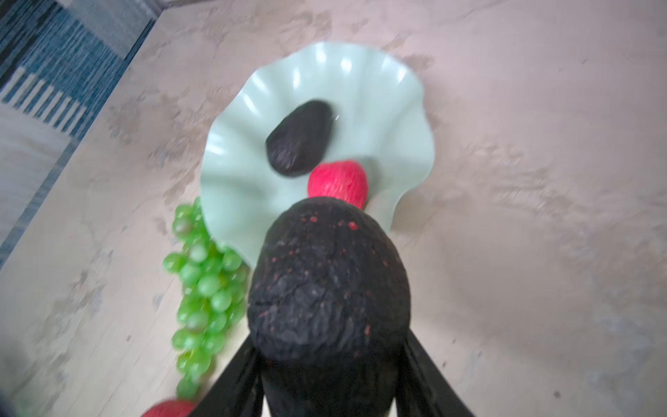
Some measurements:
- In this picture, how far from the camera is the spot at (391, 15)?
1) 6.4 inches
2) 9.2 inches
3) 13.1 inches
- 3)
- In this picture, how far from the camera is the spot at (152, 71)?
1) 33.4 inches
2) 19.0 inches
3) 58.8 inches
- 2)
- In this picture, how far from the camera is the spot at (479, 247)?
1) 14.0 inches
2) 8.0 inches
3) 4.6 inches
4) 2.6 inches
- 2)
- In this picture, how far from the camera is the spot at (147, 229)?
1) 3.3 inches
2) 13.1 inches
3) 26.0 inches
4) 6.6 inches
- 2)
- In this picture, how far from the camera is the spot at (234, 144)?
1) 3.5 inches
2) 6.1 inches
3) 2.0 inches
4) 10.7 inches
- 4)
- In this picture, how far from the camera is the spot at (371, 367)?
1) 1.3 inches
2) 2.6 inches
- 2)
